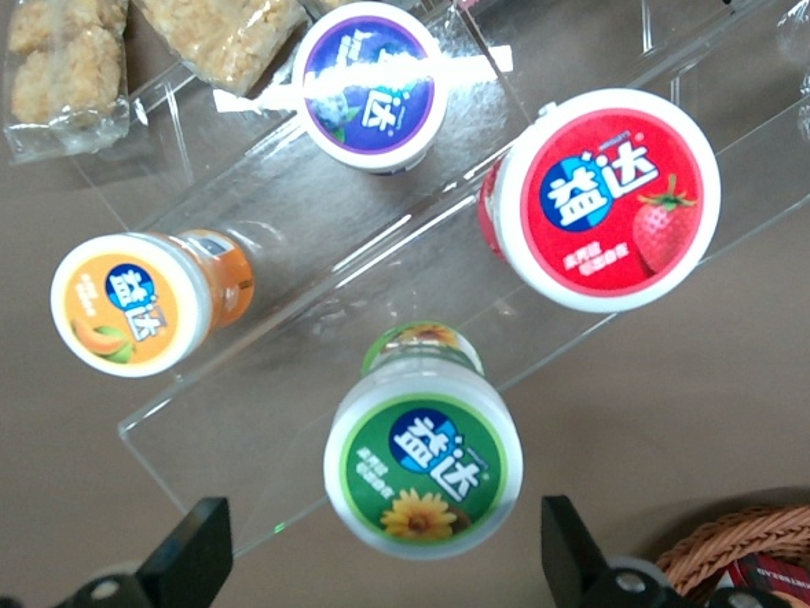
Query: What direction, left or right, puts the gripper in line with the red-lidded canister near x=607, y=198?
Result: right
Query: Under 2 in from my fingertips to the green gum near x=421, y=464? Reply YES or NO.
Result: YES
